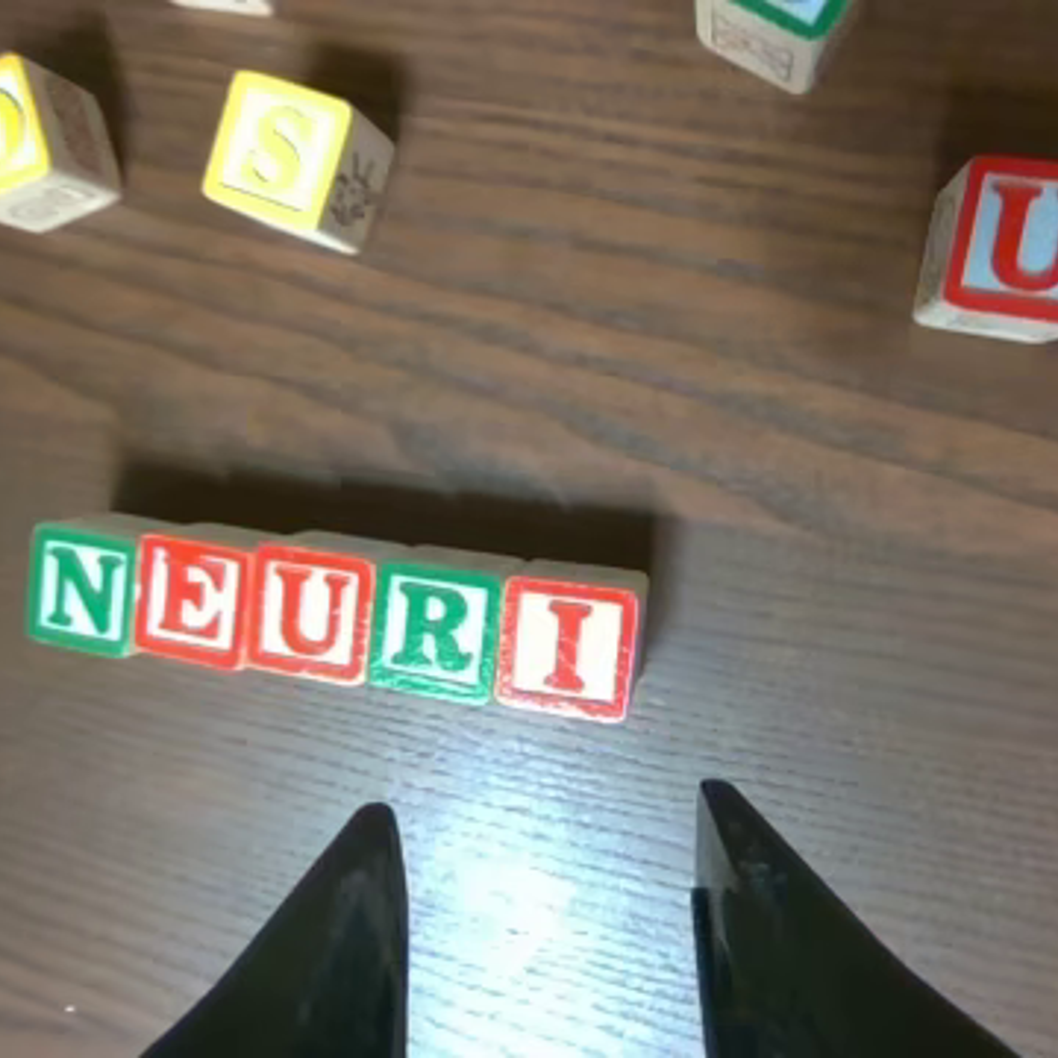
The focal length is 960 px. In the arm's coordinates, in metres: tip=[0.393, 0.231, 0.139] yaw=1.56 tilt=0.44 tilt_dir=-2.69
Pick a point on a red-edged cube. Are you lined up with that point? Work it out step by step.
Red-edged cube: pixel (571, 603)
Where the gripper would land: (631, 667)
Error right in the image ≈ -0.013 m
Error up in the image ≈ 0.013 m
Image right, in the arm's axes = (cos(yaw), sin(yaw)) = (cos(1.56), sin(1.56)) = (0.011, 1.000)
Image up, in the arm's axes = (-sin(yaw), cos(yaw)) = (-1.000, 0.011)
Move = error right · image right + error up · image up = -0.013 · (0.011, 1.000) + 0.013 · (-1.000, 0.011) = (-0.013, -0.013) m
Goal = tip + move = (0.393, 0.231) + (-0.013, -0.013) = (0.380, 0.218) m
Distance to move = √((-0.013)² + (-0.013)²) = 0.018 m
Lined up (within 0.02 m)? 0.018 < 0.02, so yes
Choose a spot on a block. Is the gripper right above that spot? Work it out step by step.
Block: pixel (16, 121)
Where the gripper would land: (631, 667)
Error right in the image ≈ -0.147 m
Error up in the image ≈ 0.126 m
Image right, in the arm's axes = (cos(yaw), sin(yaw)) = (cos(1.56), sin(1.56)) = (0.011, 1.000)
Image up, in the arm's axes = (-sin(yaw), cos(yaw)) = (-1.000, 0.011)
Move = error right · image right + error up · image up = -0.147 · (0.011, 1.000) + 0.126 · (-1.000, 0.011) = (-0.128, -0.146) m
Goal = tip + move = (0.393, 0.231) + (-0.128, -0.146) = (0.265, 0.085) m
Distance to move = √((-0.128)² + (-0.146)²) = 0.194 m
Lined up (within 0.02 m)? 0.194 ≥ 0.02, so no
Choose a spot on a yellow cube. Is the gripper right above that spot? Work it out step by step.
Yellow cube: pixel (298, 174)
Where the gripper would land: (631, 667)
Error right in the image ≈ -0.075 m
Error up in the image ≈ 0.109 m
Image right, in the arm's axes = (cos(yaw), sin(yaw)) = (cos(1.56), sin(1.56)) = (0.011, 1.000)
Image up, in the arm's axes = (-sin(yaw), cos(yaw)) = (-1.000, 0.011)
Move = error right · image right + error up · image up = -0.075 · (0.011, 1.000) + 0.109 · (-1.000, 0.011) = (-0.110, -0.074) m
Goal = tip + move = (0.393, 0.231) + (-0.110, -0.074) = (0.283, 0.157) m
Distance to move = √((-0.110)² + (-0.074)²) = 0.133 m
Lined up (within 0.02 m)? 0.133 ≥ 0.02, so no
